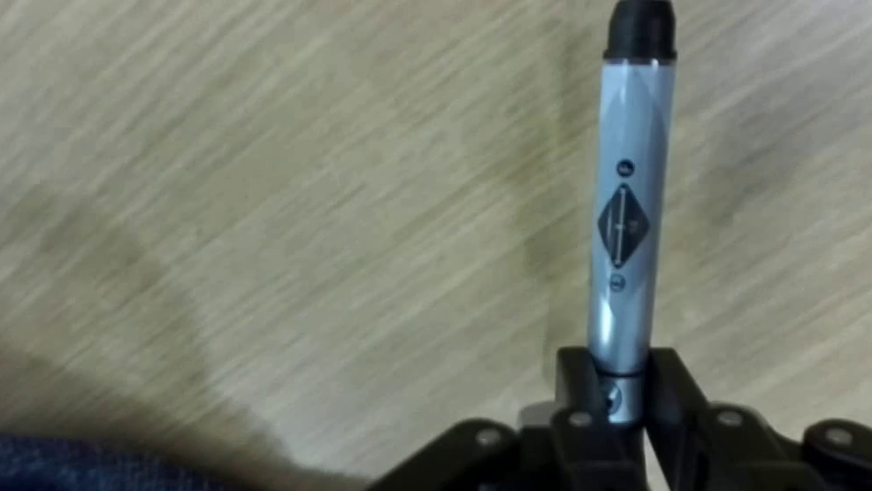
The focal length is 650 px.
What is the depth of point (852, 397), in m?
0.227
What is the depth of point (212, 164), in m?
0.188
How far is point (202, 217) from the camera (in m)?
0.194
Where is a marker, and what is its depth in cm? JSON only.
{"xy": [629, 134], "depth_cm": 13.7}
